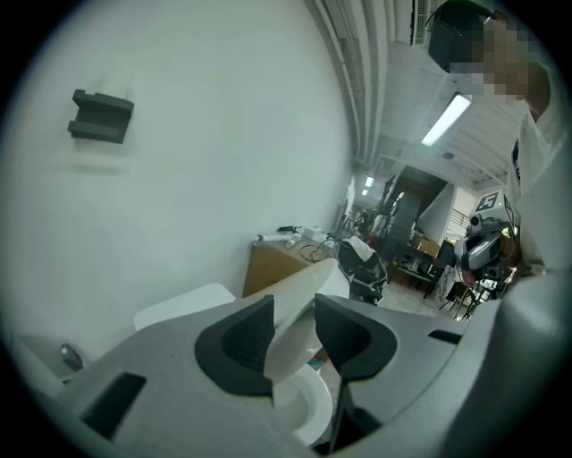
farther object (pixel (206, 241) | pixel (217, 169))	pixel (206, 241)
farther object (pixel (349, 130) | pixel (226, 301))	pixel (349, 130)
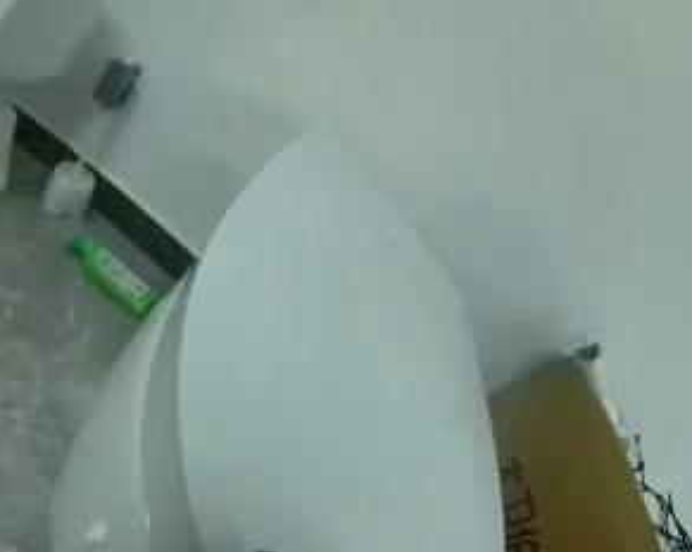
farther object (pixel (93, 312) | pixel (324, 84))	pixel (324, 84)
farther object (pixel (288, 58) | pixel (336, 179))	pixel (288, 58)
